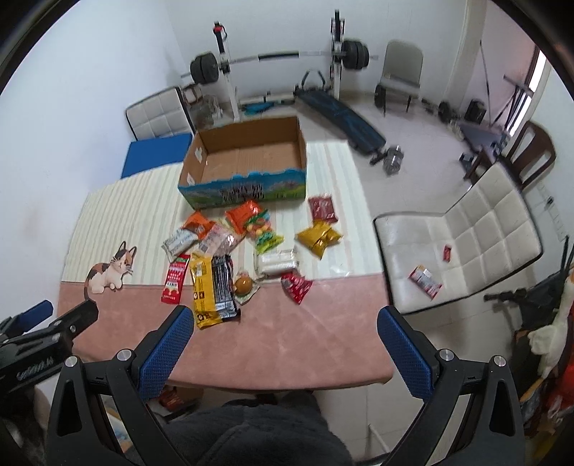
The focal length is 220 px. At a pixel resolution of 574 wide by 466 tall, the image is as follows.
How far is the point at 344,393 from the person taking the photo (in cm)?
86.2

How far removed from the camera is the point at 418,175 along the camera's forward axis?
1.47 m

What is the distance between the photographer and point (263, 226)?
0.50 m

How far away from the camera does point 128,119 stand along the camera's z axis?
91.5 cm

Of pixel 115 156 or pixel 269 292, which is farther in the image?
pixel 115 156

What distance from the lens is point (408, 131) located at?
1.71 metres

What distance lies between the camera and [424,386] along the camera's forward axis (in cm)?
6.1

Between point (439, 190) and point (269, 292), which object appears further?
point (439, 190)

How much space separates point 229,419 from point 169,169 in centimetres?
75.7

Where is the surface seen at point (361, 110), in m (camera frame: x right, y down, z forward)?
(0.800, -1.351, 1.857)

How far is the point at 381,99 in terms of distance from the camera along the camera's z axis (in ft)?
5.69

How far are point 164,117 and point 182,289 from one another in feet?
3.52

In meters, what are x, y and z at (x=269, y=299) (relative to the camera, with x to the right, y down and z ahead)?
(-0.027, 0.117, 0.446)

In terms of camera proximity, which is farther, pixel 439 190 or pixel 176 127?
pixel 439 190

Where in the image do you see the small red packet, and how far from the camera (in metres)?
(295, 285), 0.440 metres

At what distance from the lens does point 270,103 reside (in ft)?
6.20

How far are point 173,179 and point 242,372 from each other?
0.61 m

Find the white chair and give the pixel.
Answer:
[477,233]

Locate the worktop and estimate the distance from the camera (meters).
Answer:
(287,344), 0.404 meters

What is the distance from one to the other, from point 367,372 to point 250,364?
233 mm

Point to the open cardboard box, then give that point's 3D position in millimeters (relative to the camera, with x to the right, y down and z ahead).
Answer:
(248,161), at (-104, -244, 622)
